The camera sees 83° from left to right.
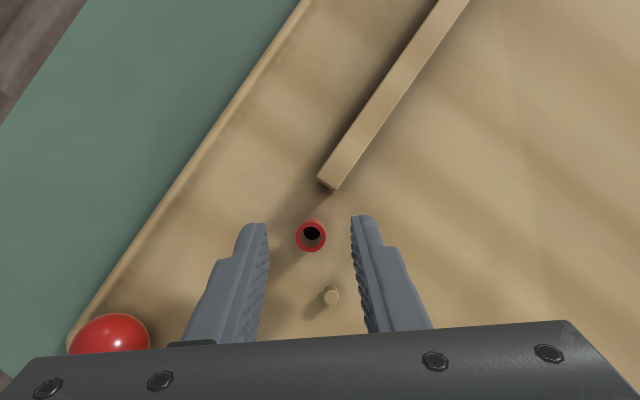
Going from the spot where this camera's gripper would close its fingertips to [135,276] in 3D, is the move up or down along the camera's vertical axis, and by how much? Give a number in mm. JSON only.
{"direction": "down", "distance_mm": 23}

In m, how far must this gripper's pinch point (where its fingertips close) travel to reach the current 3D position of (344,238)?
0.035

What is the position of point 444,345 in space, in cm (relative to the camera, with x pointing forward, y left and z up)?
(7.0, -2.4, -2.8)

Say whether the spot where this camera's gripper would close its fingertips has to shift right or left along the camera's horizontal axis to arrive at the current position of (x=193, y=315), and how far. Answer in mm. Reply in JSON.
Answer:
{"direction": "left", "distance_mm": 31}

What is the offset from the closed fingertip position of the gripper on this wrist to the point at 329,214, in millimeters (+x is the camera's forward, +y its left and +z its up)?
(31, -10, 10)

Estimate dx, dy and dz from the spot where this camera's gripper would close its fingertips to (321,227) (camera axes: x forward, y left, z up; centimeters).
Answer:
(0.0, -0.5, 0.5)

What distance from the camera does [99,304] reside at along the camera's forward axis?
7.41 inches

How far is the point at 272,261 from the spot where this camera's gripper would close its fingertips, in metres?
0.040

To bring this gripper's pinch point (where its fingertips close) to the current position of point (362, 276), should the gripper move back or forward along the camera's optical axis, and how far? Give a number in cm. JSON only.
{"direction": "back", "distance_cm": 4.4}

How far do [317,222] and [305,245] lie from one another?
1.2 cm

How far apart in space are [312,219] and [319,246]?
0.075ft

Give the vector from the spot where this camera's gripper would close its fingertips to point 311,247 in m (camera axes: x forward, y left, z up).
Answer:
(0.001, -0.001, -0.004)

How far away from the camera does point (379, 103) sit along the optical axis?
0.562ft

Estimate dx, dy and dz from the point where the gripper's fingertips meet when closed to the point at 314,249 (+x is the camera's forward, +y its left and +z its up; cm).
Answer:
(0.0, -0.2, -0.5)

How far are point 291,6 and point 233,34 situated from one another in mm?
35

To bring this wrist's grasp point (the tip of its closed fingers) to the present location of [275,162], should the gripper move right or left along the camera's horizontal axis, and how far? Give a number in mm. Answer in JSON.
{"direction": "left", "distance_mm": 19}

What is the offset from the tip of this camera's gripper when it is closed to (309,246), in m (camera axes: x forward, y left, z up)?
(0.004, 0.000, -0.004)

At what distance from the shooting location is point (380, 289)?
10.8cm

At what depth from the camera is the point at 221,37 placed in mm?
198

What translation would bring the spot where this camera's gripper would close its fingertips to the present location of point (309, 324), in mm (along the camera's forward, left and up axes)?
(31, 1, -49)
